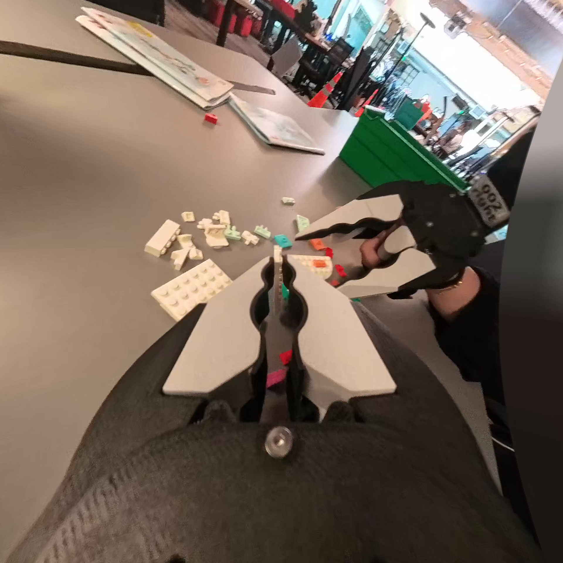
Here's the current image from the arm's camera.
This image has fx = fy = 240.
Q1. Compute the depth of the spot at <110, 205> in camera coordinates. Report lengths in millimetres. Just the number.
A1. 175

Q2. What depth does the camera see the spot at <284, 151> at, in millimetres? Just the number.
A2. 401

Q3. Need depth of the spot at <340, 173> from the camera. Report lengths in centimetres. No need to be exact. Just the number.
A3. 49

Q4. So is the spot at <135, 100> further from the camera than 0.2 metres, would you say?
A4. yes

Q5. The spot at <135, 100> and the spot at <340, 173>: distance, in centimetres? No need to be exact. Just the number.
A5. 36

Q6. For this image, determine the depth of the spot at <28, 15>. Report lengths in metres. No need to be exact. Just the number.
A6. 0.26

